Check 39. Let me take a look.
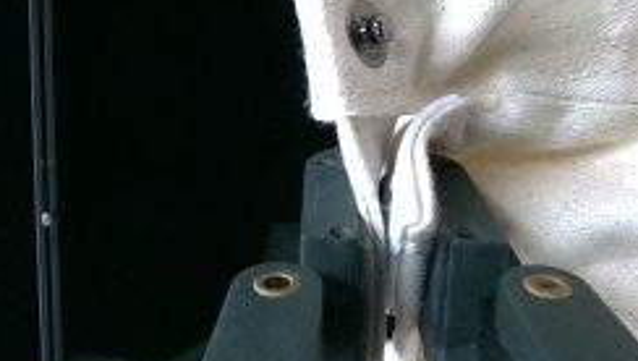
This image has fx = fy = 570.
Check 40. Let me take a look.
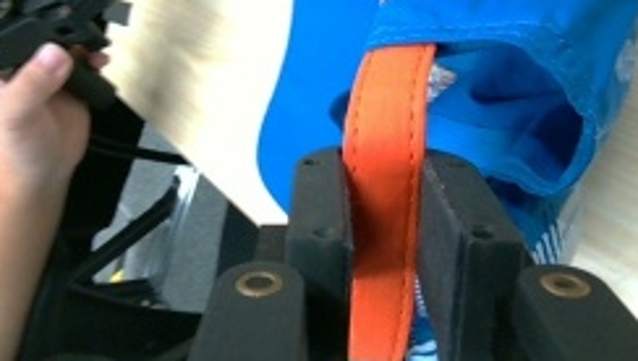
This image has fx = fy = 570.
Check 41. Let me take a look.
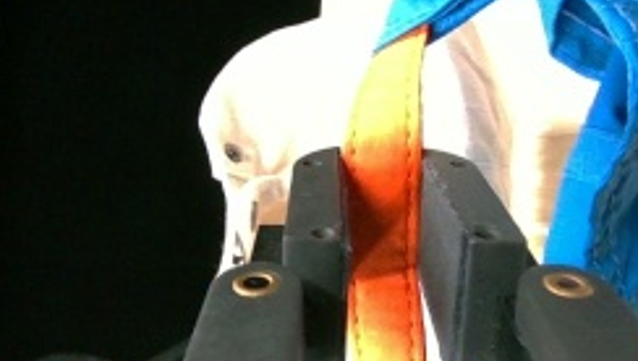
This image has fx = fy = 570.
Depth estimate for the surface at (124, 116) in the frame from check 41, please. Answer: 47.9 inches
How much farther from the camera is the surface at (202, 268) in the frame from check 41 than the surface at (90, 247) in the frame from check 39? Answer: 7.5 inches
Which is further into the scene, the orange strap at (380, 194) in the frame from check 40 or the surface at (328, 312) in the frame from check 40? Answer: the orange strap at (380, 194) in the frame from check 40
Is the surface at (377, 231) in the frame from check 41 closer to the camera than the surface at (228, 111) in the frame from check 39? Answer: yes
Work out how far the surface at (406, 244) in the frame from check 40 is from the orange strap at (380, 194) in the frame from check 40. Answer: 0.4 inches
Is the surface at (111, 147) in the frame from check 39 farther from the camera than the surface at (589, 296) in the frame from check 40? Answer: yes
